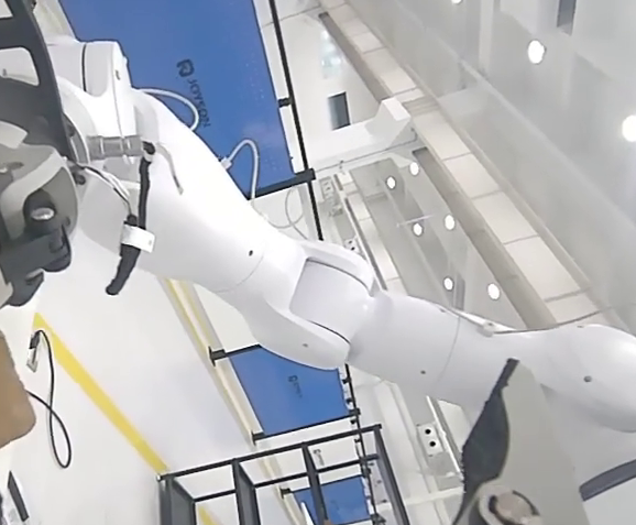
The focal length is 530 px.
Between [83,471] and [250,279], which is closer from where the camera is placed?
[250,279]

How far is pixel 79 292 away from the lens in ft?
7.026

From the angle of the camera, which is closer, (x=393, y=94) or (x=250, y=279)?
(x=250, y=279)

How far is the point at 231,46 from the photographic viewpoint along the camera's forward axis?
110.53 inches

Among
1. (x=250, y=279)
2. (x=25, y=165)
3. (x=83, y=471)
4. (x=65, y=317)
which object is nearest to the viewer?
(x=25, y=165)

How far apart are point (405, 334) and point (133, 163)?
0.312 meters

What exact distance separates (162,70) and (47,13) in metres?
0.605

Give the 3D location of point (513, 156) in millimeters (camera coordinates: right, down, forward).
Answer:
(2037, -1092, 6146)

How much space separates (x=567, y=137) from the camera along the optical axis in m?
5.577

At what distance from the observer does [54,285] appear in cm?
191.1

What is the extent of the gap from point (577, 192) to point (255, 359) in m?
3.574

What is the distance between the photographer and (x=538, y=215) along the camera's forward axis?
19.730 feet

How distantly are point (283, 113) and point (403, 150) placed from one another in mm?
4033

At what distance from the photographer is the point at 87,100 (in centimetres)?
27.4

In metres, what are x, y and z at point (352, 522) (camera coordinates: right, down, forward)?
(0.264, 1.820, 3.584)

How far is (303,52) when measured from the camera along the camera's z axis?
693.7 cm

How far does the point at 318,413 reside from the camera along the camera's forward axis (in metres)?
4.397

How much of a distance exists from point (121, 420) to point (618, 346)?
2.060 m

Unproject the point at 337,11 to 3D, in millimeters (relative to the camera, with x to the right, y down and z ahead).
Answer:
(219, -3189, 7303)

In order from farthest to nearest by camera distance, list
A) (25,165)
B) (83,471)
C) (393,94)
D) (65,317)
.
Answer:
(393,94)
(65,317)
(83,471)
(25,165)

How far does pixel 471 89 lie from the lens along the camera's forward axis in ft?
21.112

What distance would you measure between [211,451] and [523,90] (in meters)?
4.736
